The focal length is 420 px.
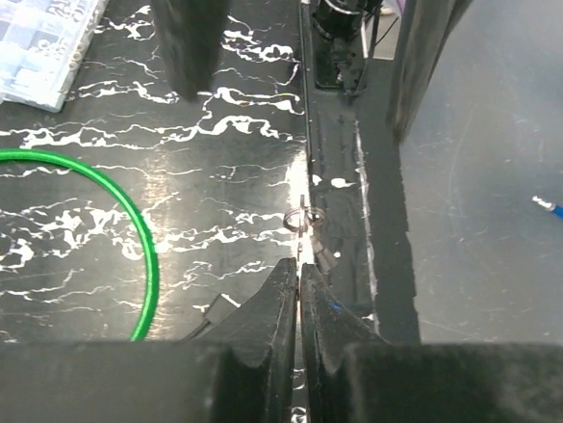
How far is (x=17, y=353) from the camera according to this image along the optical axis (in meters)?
0.035

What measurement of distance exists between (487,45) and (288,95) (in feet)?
1.053

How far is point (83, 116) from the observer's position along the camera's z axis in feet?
1.644

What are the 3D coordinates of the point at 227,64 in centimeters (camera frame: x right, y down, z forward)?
(-6.8, -18.9, 54.2)

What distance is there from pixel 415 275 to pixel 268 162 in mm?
228

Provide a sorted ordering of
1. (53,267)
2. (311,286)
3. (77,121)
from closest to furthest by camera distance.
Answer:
(311,286), (53,267), (77,121)

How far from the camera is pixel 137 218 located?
472 millimetres

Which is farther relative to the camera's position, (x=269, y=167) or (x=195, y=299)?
(x=269, y=167)

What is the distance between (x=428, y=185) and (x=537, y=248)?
0.170m

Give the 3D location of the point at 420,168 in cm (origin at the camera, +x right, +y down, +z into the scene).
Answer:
(18.3, -5.7, 54.0)

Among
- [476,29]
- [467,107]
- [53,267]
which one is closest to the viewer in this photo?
[53,267]

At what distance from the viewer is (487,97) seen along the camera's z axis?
58.4cm

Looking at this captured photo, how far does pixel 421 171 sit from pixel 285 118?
0.624 feet

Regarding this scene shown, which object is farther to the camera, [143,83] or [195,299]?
[143,83]

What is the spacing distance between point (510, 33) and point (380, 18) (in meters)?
0.211

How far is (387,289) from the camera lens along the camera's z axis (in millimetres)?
494

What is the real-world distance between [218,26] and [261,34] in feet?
1.613

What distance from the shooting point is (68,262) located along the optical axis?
0.458 meters

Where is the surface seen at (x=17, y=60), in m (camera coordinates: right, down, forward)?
(-0.290, -0.166, 0.474)

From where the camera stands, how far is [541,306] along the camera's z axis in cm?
51.4

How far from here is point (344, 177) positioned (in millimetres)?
524

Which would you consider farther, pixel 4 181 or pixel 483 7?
pixel 483 7

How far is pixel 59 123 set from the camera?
495mm
